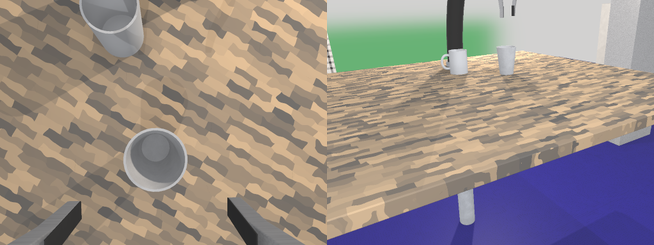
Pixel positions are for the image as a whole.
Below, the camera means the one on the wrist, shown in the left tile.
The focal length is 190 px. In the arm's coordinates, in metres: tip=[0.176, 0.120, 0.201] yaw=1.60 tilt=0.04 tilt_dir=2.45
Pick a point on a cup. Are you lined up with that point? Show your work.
Cup: pixel (155, 160)
Going straight down, the gripper lands at: (155, 152)
Gap right in the image ≈ 0.000 m
Gap up in the image ≈ -0.013 m
Image right, in the arm's axes = (cos(yaw), sin(yaw)) = (cos(1.60), sin(1.60)) = (-0.029, 1.000)
Image up, in the arm's axes = (-sin(yaw), cos(yaw)) = (-1.000, -0.029)
Move = gap right * image right + gap up * image up = 0.000 * (-0.029, 1.000) + (-0.013) * (-1.000, -0.029) = (0.013, 0.000) m
New position = tip + move = (0.176, 0.120) + (0.013, 0.000) = (0.189, 0.120) m
Length of the move = sqrt(0.013^2 + 0.000^2) = 0.013 m
Lined up (within 0.02 m)? 0.013 < 0.02, so yes
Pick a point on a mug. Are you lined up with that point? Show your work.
Mug: pixel (114, 21)
Going straight down, the gripper lands at: (155, 152)
Gap right in the image ≈ -0.065 m
Gap up in the image ≈ 0.226 m
Image right, in the arm's axes = (cos(yaw), sin(yaw)) = (cos(1.60), sin(1.60)) = (-0.029, 1.000)
Image up, in the arm's axes = (-sin(yaw), cos(yaw)) = (-1.000, -0.029)
Move = gap right * image right + gap up * image up = -0.065 * (-0.029, 1.000) + 0.226 * (-1.000, -0.029) = (-0.224, -0.072) m
New position = tip + move = (0.176, 0.120) + (-0.224, -0.072) = (-0.048, 0.048) m
Length of the move = sqrt((-0.224)^2 + (-0.072)^2) = 0.235 m
Lined up (within 0.02 m)? 0.235 >= 0.02, so no
